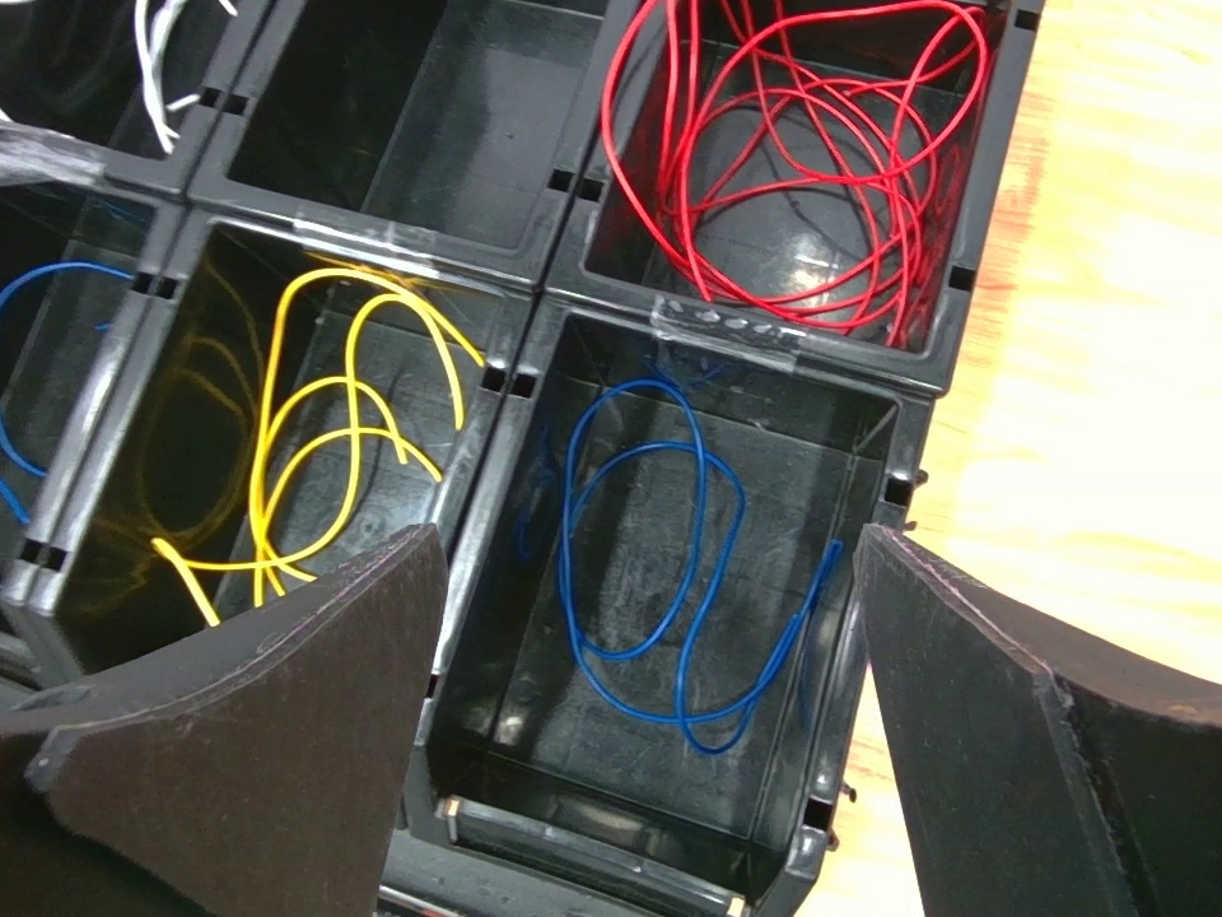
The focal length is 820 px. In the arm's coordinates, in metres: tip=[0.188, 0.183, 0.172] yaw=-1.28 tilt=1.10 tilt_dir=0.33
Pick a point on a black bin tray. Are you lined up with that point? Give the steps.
Black bin tray: at (421, 135)
Spot straight below the gripper: (688, 594)
Error right in the image ≈ -0.108 m
Error up in the image ≈ 0.190 m
Image right, in the arm's axes = (cos(yaw), sin(yaw)) = (cos(-1.28), sin(-1.28)) = (0.287, -0.958)
Image up, in the arm's axes = (-sin(yaw), cos(yaw)) = (0.958, 0.287)
Move = error right × image right + error up × image up = -0.108 × (0.287, -0.958) + 0.190 × (0.958, 0.287) = (0.151, 0.158) m
Goal = tip + move = (0.188, 0.183) + (0.151, 0.158) = (0.339, 0.341) m
Length of the move = √(0.151² + 0.158²) = 0.219 m
Lined up (within 0.02 m)? 0.219 ≥ 0.02, so no
